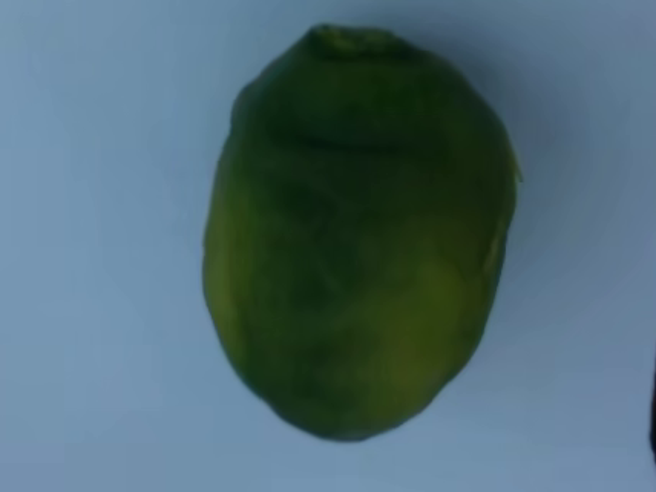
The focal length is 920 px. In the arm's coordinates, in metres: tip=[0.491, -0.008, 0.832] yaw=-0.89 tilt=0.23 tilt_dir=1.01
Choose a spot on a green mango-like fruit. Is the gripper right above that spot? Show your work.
Green mango-like fruit: at (360, 209)
Spot straight below the gripper: (303, 256)
Offset right in the picture ~ 0.011 m
Offset up in the picture ~ 0.008 m
Picture right, in the arm's axes = (cos(yaw), sin(yaw)) = (cos(-0.89), sin(-0.89)) = (0.629, -0.777)
Picture up, in the arm's axes = (-sin(yaw), cos(yaw)) = (0.777, 0.629)
Move = offset right * picture right + offset up * picture up = 0.011 * (0.629, -0.777) + 0.008 * (0.777, 0.629) = (0.013, -0.004) m
Goal = tip + move = (0.491, -0.008) + (0.013, -0.004) = (0.504, -0.012) m
Length of the move = sqrt(0.013**2 + (-0.004)**2) = 0.014 m
Lined up (within 0.02 m)? 0.014 < 0.02, so yes
